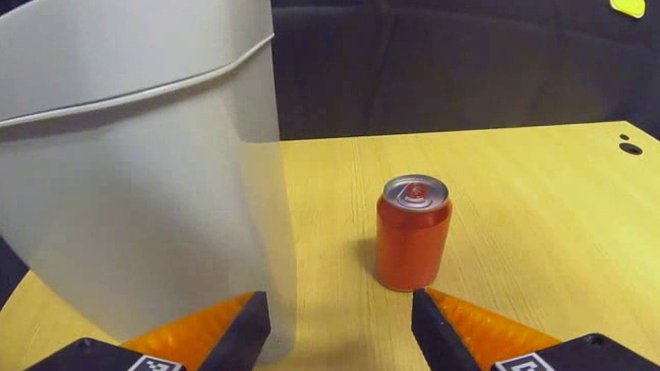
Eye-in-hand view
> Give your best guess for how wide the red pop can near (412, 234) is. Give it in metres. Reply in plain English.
The breadth of the red pop can near (412, 234) is about 0.060 m.
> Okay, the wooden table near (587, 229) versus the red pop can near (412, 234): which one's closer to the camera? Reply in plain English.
Between the wooden table near (587, 229) and the red pop can near (412, 234), the one more in the foreground is the red pop can.
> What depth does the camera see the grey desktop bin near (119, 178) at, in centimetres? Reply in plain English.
The grey desktop bin near (119, 178) sits 10.6 cm from the camera.
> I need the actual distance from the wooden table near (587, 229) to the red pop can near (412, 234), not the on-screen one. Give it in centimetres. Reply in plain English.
A string stretched from the wooden table near (587, 229) to the red pop can near (412, 234) would measure 28.2 cm.
